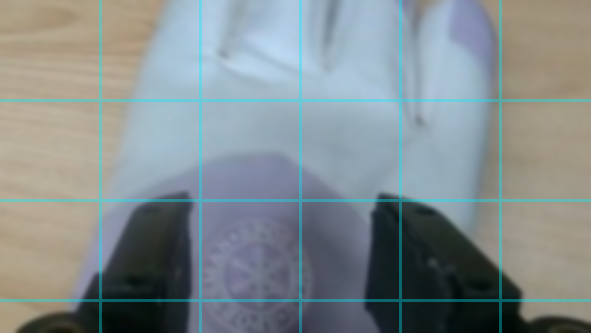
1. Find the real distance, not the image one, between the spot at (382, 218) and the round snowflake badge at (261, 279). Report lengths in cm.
4.5 cm
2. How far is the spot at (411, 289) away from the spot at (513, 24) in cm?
16.3 cm
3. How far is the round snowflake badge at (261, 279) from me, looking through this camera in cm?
12.9 cm
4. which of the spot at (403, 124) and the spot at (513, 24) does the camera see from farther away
The spot at (513, 24)
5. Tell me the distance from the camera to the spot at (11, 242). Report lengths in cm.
17.7 cm
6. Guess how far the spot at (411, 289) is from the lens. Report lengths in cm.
8.2 cm
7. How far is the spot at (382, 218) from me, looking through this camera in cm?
9.4 cm
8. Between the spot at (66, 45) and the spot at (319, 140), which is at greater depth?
The spot at (66, 45)
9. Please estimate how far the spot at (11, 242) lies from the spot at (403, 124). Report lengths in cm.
12.8 cm
